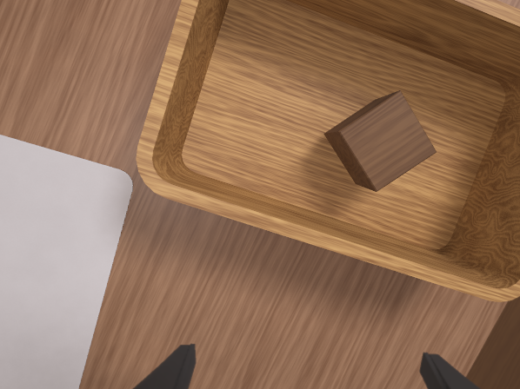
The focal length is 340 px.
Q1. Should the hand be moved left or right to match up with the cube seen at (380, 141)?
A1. right

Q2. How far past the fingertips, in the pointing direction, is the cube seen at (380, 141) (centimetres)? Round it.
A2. 12 cm

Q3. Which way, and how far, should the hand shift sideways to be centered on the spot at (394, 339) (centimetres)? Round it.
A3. right: 8 cm

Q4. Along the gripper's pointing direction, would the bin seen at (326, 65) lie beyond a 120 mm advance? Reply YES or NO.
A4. YES

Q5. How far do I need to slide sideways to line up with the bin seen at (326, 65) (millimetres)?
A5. right: 23 mm

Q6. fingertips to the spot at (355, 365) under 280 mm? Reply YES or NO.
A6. YES

